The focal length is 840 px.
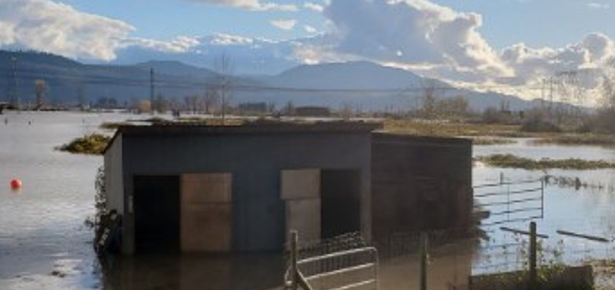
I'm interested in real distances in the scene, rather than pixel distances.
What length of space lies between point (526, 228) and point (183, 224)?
1334 centimetres

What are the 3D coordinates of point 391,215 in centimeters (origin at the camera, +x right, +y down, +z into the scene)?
(293, 246, 2916)

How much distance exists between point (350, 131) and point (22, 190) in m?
24.5

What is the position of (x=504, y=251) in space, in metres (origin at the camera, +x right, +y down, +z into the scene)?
(5.84, 3.16, 24.81)

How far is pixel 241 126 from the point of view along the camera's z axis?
24063 mm

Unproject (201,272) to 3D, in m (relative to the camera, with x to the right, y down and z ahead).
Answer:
(-2.67, 3.23, 21.22)

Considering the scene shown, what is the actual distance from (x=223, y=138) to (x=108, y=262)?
4657 mm

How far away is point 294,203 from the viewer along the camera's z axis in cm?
2466

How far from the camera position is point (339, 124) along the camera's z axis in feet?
82.1

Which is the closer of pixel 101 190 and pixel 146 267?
pixel 146 267

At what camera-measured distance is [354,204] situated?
25703mm

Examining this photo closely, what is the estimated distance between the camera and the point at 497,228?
3042 cm

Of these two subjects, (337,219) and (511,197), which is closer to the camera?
(337,219)

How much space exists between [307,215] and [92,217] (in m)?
11.4

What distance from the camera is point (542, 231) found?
29.7 m

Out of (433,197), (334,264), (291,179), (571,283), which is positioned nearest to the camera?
(571,283)

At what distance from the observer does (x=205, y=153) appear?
78.2ft

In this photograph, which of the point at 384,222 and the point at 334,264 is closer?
the point at 334,264

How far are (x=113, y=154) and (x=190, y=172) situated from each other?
359 centimetres

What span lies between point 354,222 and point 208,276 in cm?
625

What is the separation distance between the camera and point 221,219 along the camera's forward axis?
23.9m

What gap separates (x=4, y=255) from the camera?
2420 centimetres

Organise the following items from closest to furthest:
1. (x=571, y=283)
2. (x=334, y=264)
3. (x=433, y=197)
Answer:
(x=571, y=283)
(x=334, y=264)
(x=433, y=197)
